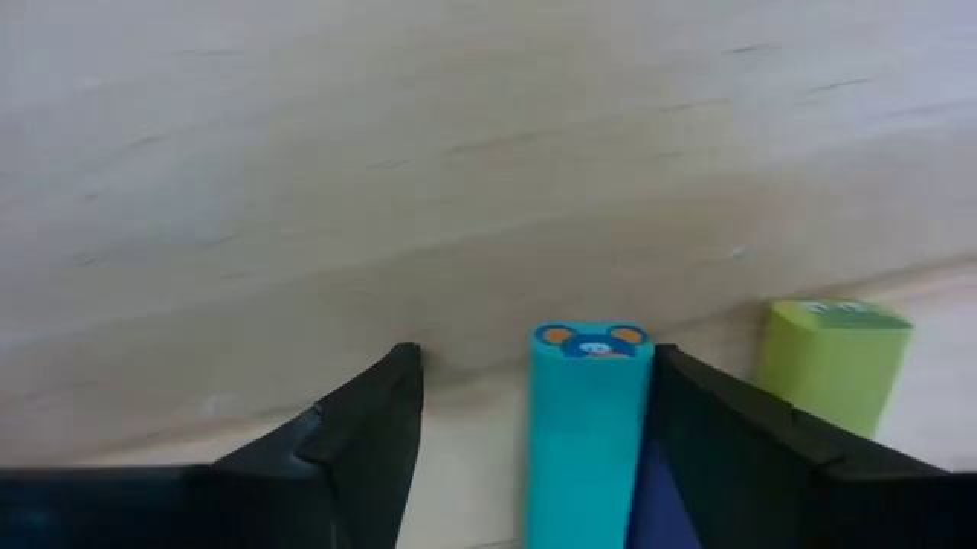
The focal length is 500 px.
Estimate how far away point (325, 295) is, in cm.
10.9
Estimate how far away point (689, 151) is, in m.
0.098
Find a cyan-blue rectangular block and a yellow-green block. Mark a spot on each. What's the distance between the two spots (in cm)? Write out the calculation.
Cyan-blue rectangular block: pixel (591, 357), depth ≈ 9.9 cm
Yellow-green block: pixel (835, 342), depth ≈ 9.9 cm
Gap across the image ≈ 5.0 cm
Depth gap = 9.9 − 9.9 = 0.0 cm
Total distance = √(gap across the image² + depth gap²) = √(5.0² + 0.0²) = 5.0 cm
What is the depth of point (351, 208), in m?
0.101
